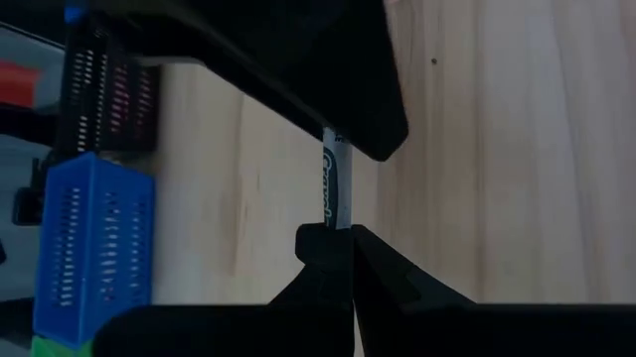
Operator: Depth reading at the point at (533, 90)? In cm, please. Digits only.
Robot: 13.9
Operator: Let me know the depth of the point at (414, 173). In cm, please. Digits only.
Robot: 16.4
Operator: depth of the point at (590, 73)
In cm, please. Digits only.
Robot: 12.8
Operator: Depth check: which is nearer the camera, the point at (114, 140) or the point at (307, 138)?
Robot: point at (307, 138)
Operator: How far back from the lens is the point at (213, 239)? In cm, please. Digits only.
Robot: 24.9
